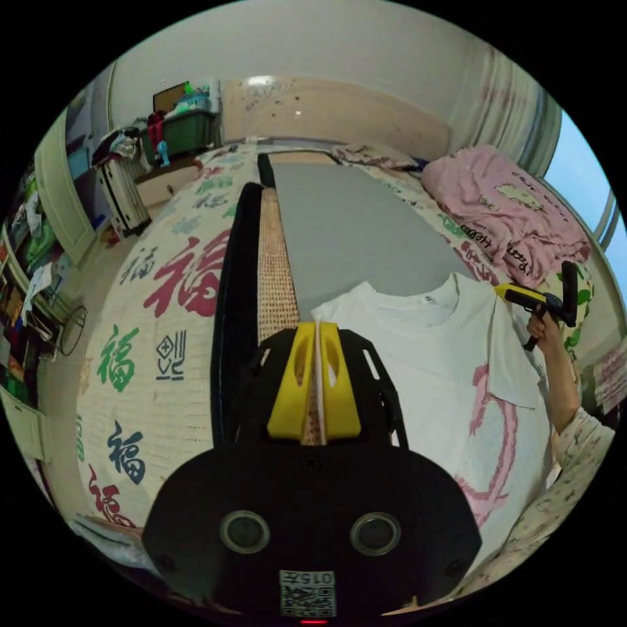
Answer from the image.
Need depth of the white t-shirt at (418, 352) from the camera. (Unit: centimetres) I'd say 23.0 cm.
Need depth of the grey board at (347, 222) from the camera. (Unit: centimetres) I'd say 38.6 cm.
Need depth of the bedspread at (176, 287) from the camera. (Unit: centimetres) I'd say 25.3 cm.
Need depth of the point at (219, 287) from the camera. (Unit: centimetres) I'd say 23.6 cm.
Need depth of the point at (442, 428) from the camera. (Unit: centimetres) I'd say 17.7 cm.
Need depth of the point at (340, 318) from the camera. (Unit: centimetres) I'd say 24.2 cm.
